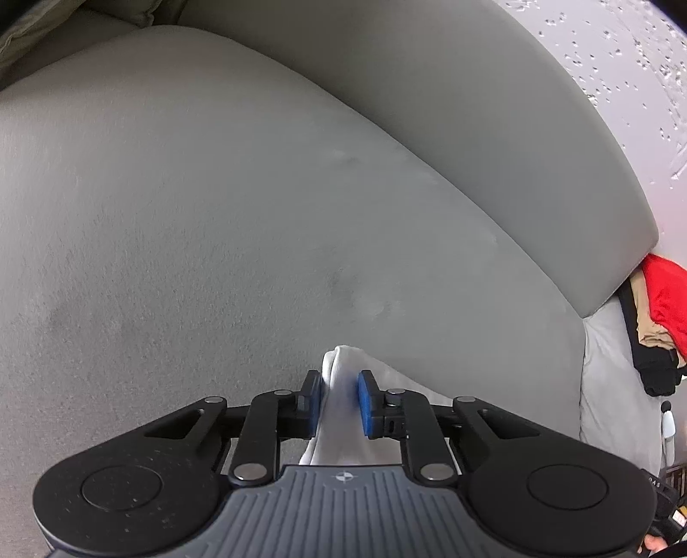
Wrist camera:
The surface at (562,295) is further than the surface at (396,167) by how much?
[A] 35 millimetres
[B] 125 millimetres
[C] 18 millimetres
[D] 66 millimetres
[B]

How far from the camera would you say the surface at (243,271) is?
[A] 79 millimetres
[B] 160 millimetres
[B]

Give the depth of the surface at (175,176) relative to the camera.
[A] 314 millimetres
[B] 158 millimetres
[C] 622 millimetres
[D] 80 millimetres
[B]

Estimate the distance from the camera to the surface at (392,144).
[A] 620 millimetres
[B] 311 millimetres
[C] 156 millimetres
[B]

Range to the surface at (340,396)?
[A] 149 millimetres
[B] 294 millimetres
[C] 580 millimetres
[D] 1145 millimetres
[A]

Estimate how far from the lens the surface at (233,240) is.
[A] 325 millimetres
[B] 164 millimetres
[B]

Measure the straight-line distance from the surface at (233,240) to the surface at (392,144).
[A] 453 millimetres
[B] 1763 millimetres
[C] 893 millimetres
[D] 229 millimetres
[D]

